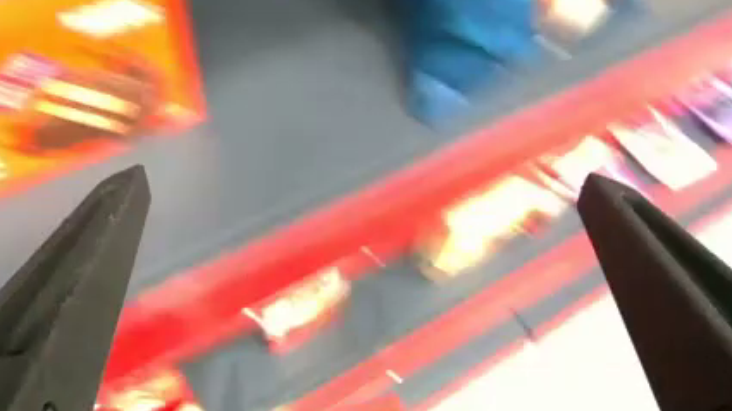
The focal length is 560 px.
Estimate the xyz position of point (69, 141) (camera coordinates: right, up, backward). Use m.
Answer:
(-0.162, 0.035, -0.297)

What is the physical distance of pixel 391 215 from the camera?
342 millimetres

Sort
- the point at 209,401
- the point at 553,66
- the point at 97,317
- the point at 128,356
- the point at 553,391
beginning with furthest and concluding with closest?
1. the point at 553,391
2. the point at 209,401
3. the point at 553,66
4. the point at 128,356
5. the point at 97,317

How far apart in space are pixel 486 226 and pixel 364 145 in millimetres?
386

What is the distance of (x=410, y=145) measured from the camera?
1.110 ft

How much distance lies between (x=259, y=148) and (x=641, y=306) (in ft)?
0.840

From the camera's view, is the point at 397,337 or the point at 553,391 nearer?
the point at 397,337

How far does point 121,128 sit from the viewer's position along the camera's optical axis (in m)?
0.309

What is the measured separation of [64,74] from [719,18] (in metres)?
0.446

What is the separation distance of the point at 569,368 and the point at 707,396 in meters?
1.067

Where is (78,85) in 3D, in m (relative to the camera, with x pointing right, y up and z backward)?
(-0.145, 0.061, -0.274)

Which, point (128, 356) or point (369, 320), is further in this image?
point (369, 320)

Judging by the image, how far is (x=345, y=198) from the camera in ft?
1.044

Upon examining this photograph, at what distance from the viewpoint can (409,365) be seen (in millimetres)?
710

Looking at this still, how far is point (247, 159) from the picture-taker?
0.322 metres

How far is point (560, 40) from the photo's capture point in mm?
399

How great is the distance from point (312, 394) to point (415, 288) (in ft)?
0.627

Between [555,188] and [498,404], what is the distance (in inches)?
18.29

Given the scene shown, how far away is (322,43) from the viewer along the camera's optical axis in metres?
0.379

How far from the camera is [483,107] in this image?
361mm

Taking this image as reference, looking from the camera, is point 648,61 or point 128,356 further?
point 648,61

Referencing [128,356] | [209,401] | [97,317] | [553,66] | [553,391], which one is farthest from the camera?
[553,391]

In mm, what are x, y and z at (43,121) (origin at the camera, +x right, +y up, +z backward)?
(-166, 44, -278)
